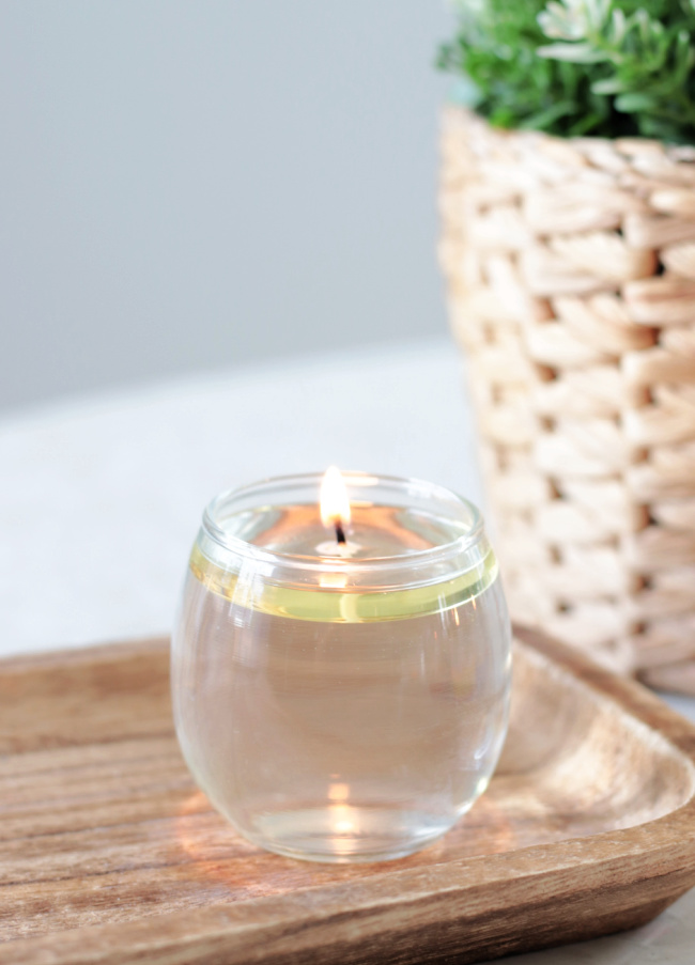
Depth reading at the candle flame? Maybe 0.411 metres.
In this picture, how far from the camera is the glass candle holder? It's 0.371 metres away.
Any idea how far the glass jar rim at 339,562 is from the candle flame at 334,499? The distance is about 0.041 metres.
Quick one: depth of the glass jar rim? I'd say 0.373 metres.
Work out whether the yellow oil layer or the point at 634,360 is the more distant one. The point at 634,360 is farther.
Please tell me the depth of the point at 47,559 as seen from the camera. Roughly 0.608 metres.
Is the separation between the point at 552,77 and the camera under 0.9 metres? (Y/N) Y.
